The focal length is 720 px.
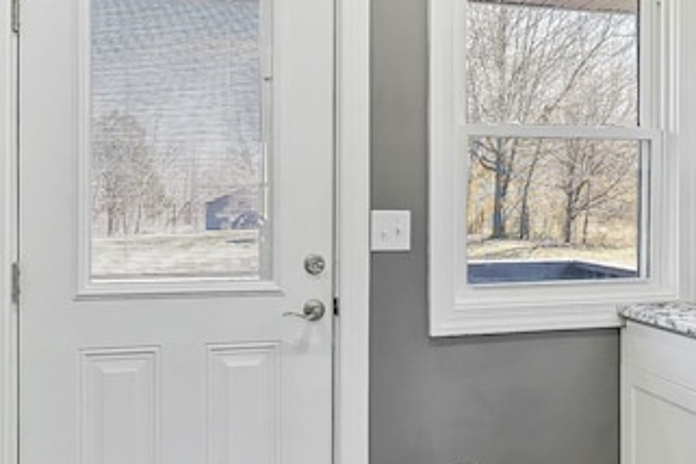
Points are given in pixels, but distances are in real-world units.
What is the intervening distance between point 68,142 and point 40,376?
25.9 inches

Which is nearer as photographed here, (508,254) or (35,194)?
(35,194)

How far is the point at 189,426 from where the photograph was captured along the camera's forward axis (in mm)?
2133

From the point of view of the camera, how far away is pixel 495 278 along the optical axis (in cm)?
236

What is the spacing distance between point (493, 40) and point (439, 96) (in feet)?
1.01

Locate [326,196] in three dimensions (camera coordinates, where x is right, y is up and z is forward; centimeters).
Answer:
(-7, 11, 218)

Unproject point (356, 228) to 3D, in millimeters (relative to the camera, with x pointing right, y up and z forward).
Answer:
(26, 12, 2161)

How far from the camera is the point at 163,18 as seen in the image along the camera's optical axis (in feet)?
6.79

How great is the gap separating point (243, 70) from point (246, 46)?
7 centimetres

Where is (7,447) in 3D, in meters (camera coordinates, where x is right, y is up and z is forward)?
(-0.92, -0.58, 1.98)

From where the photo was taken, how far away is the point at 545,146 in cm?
237

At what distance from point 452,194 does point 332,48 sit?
576 millimetres

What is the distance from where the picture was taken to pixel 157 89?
2074mm

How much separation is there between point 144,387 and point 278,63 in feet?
3.35

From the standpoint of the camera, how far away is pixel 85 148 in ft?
6.64

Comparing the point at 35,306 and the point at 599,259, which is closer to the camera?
the point at 35,306

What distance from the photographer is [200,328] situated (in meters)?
2.13

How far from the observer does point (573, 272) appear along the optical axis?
7.95 ft

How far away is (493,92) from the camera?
91.6 inches

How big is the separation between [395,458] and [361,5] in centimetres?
138
